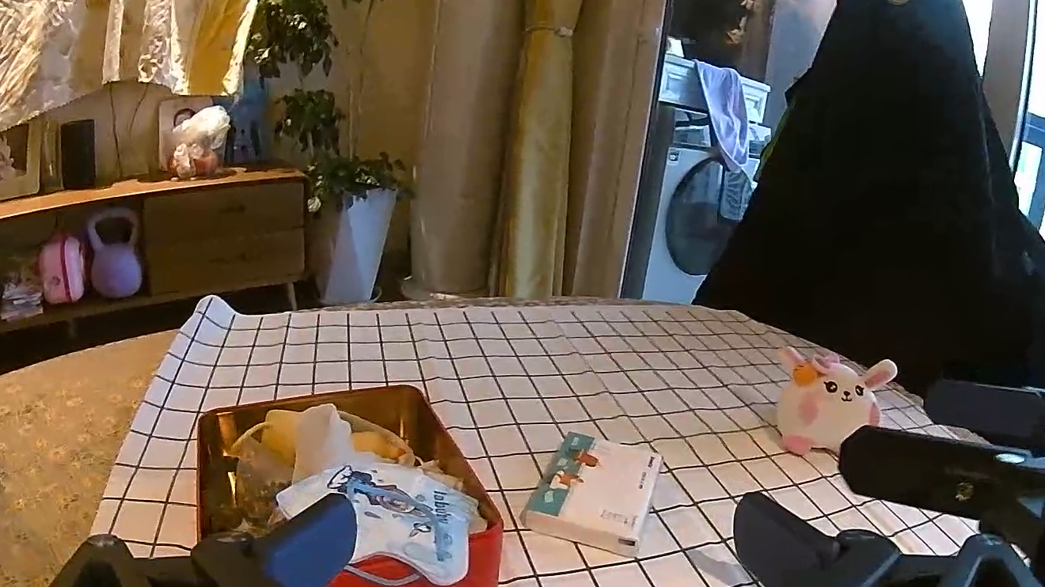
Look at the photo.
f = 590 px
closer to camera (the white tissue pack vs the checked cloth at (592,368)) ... the white tissue pack
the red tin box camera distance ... 12.6 in
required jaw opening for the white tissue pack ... 3.4 in
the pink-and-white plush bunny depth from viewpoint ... 20.7 in
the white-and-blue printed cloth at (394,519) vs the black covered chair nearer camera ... the white-and-blue printed cloth
